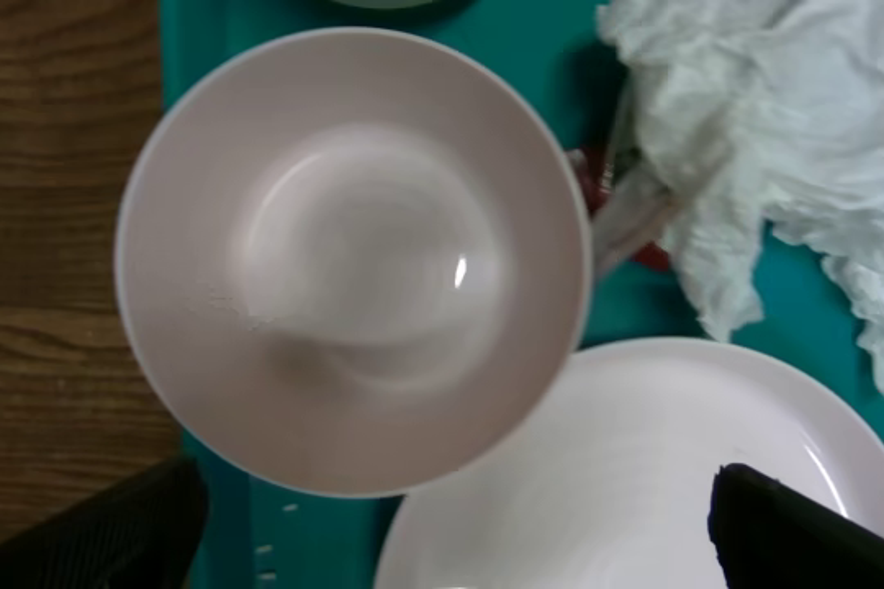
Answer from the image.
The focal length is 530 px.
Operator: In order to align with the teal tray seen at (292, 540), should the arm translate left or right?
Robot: left
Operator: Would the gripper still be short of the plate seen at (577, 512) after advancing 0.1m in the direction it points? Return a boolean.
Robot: false
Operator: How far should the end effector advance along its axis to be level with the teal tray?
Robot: about 0.058m
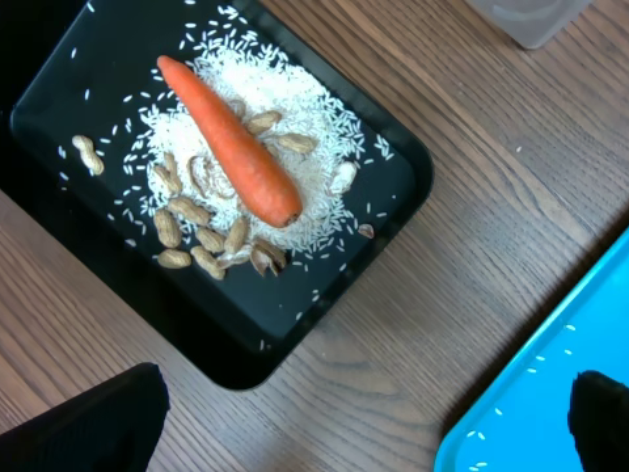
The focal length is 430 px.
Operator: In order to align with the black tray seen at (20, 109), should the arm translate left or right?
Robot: left
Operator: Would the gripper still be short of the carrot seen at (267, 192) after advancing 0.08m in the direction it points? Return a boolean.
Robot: true
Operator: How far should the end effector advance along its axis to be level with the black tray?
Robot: about 0.226m
